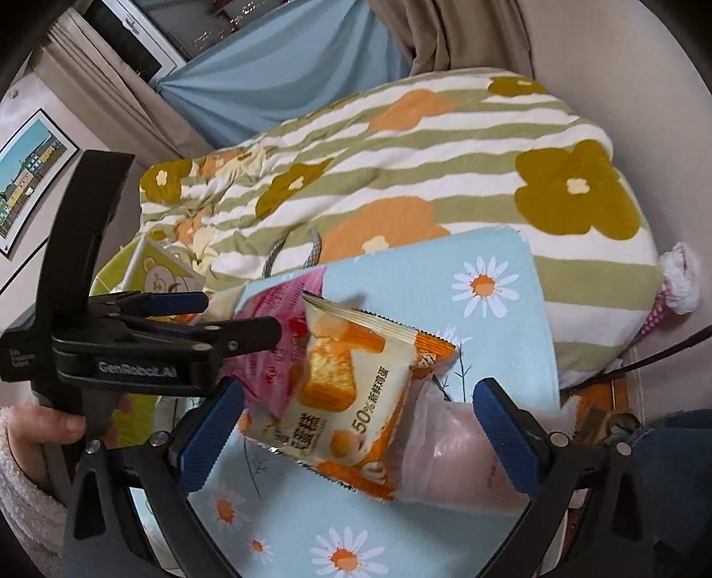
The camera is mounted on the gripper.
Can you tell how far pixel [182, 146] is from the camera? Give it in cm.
Its depth is about 106.6 cm.
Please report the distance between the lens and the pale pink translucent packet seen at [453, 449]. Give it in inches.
It's roughly 5.1 in from the lens.
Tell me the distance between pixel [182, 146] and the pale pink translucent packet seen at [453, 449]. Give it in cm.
About 164.6 cm.
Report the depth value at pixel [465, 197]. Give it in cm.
Close to 45.5 cm.
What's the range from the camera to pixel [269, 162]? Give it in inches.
Estimated at 33.5 in.
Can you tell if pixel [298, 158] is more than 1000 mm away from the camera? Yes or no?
No.
